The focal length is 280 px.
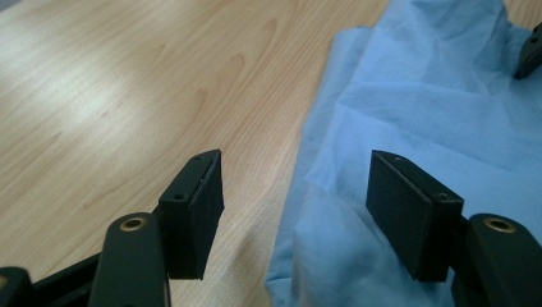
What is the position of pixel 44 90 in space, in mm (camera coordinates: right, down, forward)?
(-166, -47, 201)

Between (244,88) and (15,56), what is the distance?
19.8cm

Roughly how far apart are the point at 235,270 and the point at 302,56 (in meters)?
0.154

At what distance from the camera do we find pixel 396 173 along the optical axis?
0.270 ft

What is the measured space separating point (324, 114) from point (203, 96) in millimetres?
83

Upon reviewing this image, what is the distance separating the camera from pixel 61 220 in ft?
0.471

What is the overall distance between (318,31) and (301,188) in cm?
14.9

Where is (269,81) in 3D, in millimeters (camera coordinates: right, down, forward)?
(-1, -50, 192)

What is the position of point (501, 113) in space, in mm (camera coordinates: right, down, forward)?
(132, -23, 157)

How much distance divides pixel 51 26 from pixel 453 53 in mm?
331

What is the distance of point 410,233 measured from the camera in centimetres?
7.4

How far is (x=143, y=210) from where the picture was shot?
5.65 inches

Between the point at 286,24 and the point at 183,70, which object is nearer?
the point at 183,70

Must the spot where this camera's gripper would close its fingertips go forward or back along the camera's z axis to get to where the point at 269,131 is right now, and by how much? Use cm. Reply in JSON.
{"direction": "forward", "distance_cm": 5.3}

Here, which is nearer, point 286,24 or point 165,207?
point 165,207

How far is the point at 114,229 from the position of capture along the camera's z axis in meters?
0.066

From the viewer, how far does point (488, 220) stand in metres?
0.063

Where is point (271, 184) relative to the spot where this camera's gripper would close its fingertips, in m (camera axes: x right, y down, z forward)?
(-0.009, 0.009, 0.033)

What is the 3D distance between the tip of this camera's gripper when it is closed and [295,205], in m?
0.025

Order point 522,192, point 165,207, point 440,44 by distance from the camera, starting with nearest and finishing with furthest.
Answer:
point 165,207
point 522,192
point 440,44

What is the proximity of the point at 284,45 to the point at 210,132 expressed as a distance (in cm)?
9.8

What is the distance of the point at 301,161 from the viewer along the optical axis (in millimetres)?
151

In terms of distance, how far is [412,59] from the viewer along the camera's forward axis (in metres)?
0.169

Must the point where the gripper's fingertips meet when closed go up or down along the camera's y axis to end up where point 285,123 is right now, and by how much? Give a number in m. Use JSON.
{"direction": "up", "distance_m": 0.026}

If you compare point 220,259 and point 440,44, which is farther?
point 440,44

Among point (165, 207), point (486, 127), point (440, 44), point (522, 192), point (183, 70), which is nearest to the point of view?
point (165, 207)

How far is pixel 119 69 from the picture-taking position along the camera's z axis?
210mm
